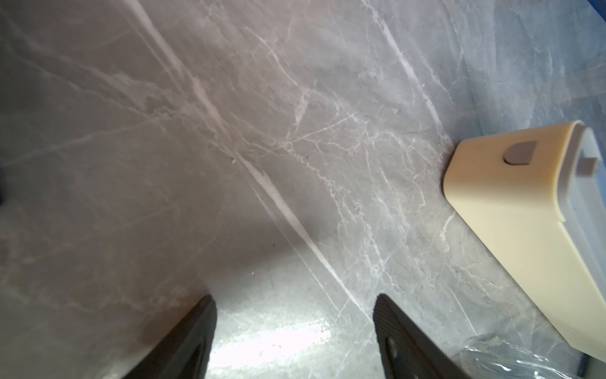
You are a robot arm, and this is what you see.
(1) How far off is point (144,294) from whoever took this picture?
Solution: 8.8 centimetres from the camera.
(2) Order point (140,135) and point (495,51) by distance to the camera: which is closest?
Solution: Point (140,135) is closer to the camera.
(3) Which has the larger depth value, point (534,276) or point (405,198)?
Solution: Point (534,276) is farther.
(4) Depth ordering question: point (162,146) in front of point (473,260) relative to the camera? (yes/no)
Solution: Yes
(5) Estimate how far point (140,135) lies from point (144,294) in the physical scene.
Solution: I'd say 6.1 centimetres.
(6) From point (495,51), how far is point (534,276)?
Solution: Around 18.4 centimetres.
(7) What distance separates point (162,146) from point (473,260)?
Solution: approx 24.3 centimetres
